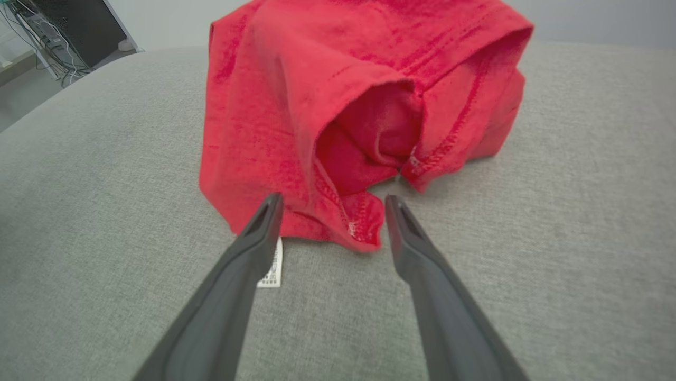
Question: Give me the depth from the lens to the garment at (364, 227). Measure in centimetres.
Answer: Roughly 14.6 centimetres.

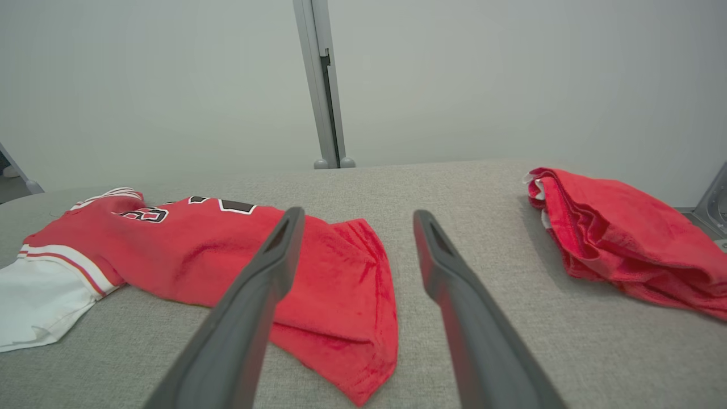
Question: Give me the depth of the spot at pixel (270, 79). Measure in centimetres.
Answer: Roughly 62.1 centimetres.

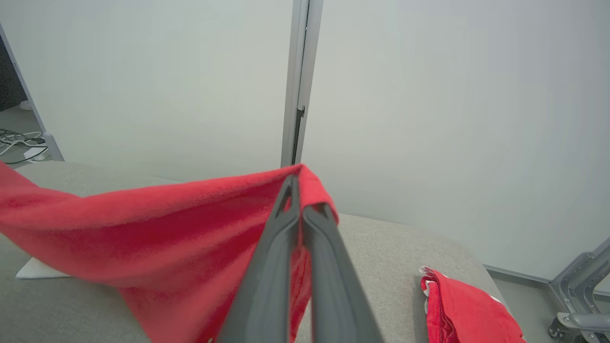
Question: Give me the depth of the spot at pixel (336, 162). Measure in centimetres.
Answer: Roughly 71.9 centimetres.

